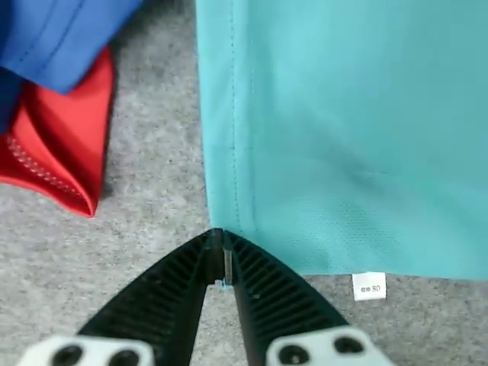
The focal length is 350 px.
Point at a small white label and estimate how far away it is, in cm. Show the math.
Position in the image: (368, 288)
Endpoints: (352, 287), (386, 284)
Apparent span = sqrt((386 - 352)^2 + (287 - 284)^2) = 34 px
Real span ≈ 1.6 cm
Distance = focal length * real span / apparent span = 350 * 1.6 / 34 = 16.5 cm
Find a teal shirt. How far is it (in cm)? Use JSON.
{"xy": [343, 130], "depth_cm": 13.4}
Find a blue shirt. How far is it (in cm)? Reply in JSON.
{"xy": [53, 37], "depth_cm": 10.6}
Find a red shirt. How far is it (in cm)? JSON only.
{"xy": [61, 144], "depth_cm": 13.6}
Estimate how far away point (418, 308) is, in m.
0.18
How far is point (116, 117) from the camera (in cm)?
13.7
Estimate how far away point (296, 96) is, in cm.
12.9
